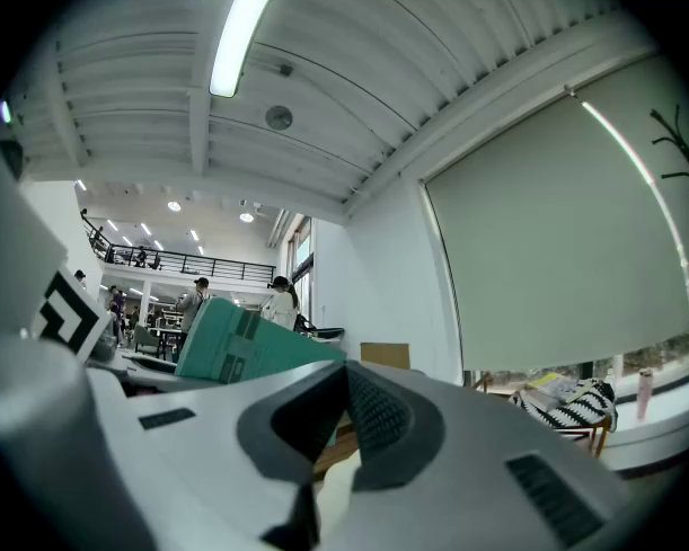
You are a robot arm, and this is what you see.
Distance (the spot at pixel (241, 266), the teal cover seen at (249, 345)) (feet) = 19.0
shallower of the spot at pixel (281, 228) and the spot at pixel (369, 261) = spot at pixel (369, 261)
the spot at pixel (354, 202) camera range (feet) = 6.7
the spot at pixel (276, 172)/the teal cover seen at (249, 345) closer to camera = teal cover seen at (249, 345)
the spot at pixel (369, 261) to the spot at pixel (327, 141) dist (feet) = 4.2
the spot at pixel (248, 322) vs the spot at pixel (327, 141) nearer camera = spot at pixel (248, 322)
range to the spot at pixel (241, 266) (feet) = 16.3
